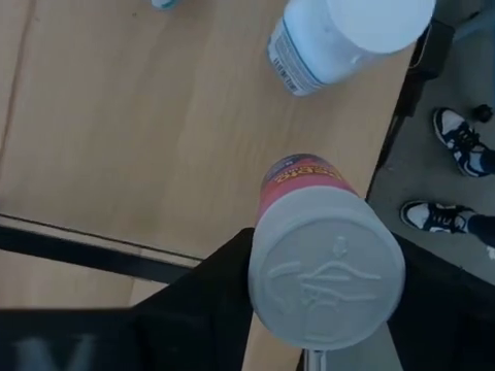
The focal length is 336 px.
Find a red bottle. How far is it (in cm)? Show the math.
Pixel: (310, 221)
Edge pixels: (253, 243), (403, 266)
Apparent size = √((403 - 253)² + (266 - 243)²) = 152 px
True size ≈ 3.7 cm
Distance = focal length × true size / apparent size = 336 × 3.7 / 152 = 8.2 cm
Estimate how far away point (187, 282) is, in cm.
7.0
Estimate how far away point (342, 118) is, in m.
0.199
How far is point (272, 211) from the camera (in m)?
0.088
